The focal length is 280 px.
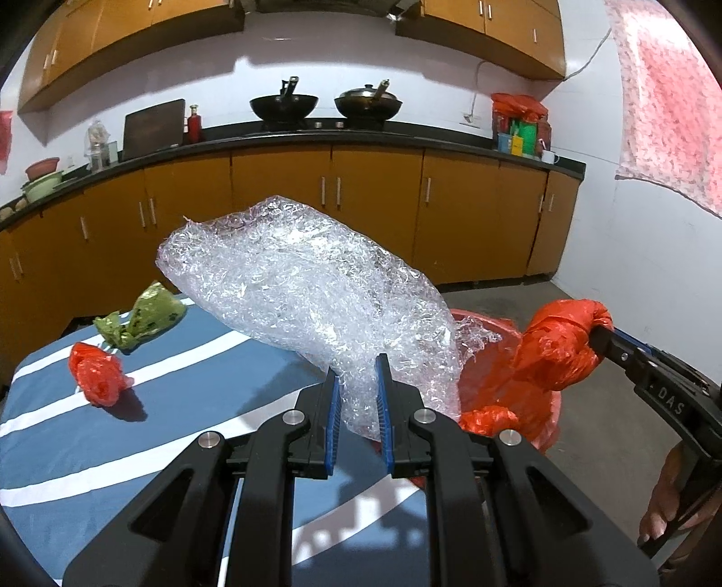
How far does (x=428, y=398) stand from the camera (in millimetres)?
126

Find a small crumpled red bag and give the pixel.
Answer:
(97,373)

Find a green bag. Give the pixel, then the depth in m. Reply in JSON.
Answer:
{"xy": [145, 314], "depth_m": 0.304}

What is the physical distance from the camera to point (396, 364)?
12.3 cm

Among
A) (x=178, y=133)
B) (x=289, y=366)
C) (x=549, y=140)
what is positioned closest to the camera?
(x=289, y=366)

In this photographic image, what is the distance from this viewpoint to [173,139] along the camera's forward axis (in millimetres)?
1090

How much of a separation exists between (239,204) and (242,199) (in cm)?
2.4

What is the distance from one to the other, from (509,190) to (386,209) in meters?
0.659

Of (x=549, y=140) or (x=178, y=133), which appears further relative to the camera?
(x=549, y=140)

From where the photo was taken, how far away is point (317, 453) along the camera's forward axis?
64 millimetres

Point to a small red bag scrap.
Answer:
[490,418]

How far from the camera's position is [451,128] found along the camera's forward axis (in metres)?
1.473

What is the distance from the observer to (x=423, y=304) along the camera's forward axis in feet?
0.476

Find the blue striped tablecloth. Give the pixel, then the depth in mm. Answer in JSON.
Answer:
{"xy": [190, 398], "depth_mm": 253}

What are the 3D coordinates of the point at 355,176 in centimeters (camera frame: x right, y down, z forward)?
(-1.9, -45.1, 100.6)

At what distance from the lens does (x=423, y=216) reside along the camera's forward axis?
1160 mm

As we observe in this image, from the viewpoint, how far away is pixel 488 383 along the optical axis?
41.7cm

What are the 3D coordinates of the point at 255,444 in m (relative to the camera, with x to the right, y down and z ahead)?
(-0.028, 0.040, 0.062)

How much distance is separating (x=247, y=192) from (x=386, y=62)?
1147 millimetres

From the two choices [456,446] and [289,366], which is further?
[289,366]

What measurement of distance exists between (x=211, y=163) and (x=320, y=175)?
0.421 metres
